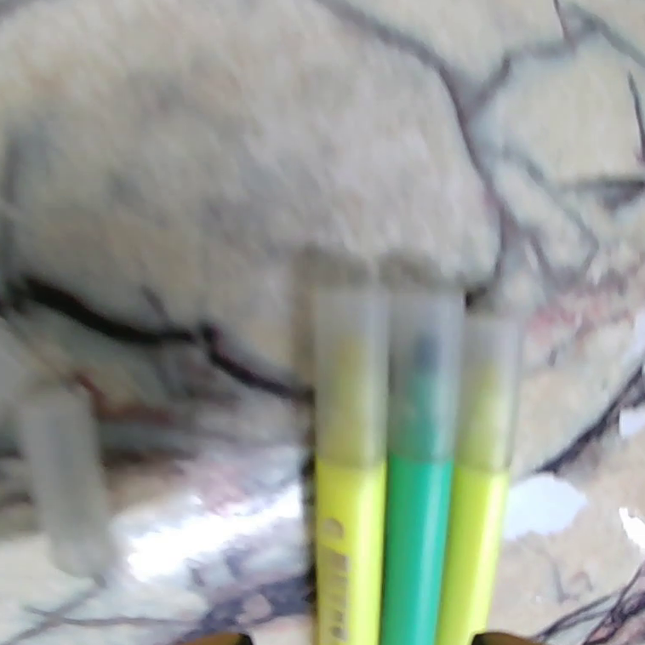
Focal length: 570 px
Input: If the translucent pen cap at x=491, y=339 were in the middle of the frame, which direction, right or left, would the camera turn to put the yellow marker at x=351, y=318 there instead?
Output: left
Input: Two claims: the translucent pen cap at x=491, y=339 is to the left of the yellow marker at x=351, y=318, or the translucent pen cap at x=491, y=339 is to the right of the yellow marker at x=351, y=318, from the camera's view. Which direction appears in the true claim: right or left?
Output: right
